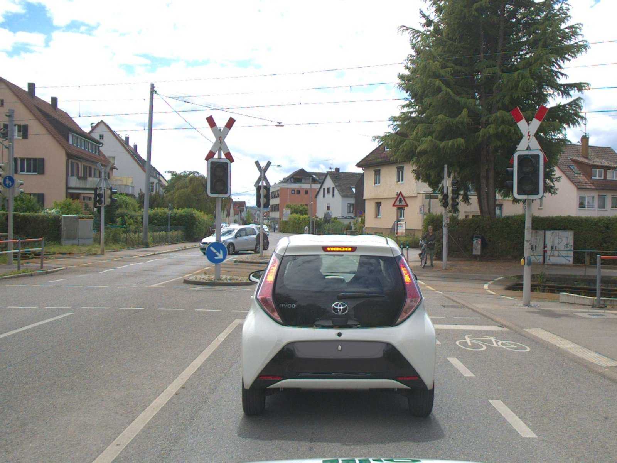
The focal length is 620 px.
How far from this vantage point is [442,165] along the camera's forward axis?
2811cm

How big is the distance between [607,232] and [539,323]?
1710 cm

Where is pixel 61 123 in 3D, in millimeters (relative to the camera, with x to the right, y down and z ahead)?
(-22345, -9283, 57427)

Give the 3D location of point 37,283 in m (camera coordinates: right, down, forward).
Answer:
(-7.26, 1.33, 17.13)

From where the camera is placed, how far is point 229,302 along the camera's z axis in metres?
13.2

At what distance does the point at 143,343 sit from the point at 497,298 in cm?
990

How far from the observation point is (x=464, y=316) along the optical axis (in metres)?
11.9

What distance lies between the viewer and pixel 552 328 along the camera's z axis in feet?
32.5

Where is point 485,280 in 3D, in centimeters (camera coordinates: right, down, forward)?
(623, 163, 2165)

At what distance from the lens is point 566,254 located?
25.7 meters

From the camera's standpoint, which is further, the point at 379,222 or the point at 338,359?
the point at 379,222

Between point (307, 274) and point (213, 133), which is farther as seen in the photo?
point (213, 133)

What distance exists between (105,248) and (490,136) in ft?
67.3

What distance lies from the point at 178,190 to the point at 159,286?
59487 mm

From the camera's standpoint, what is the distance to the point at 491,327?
10223 millimetres

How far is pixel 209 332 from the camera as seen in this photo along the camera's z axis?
9.41m

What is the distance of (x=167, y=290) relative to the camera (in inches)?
601

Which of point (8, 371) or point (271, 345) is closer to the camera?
point (271, 345)

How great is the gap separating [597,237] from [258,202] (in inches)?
601

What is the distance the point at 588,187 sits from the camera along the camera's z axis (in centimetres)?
5649

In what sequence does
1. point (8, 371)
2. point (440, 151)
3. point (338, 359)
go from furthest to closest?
point (440, 151), point (8, 371), point (338, 359)

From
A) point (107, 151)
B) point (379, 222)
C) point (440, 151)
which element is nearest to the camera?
point (440, 151)

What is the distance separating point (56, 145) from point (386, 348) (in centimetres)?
5479
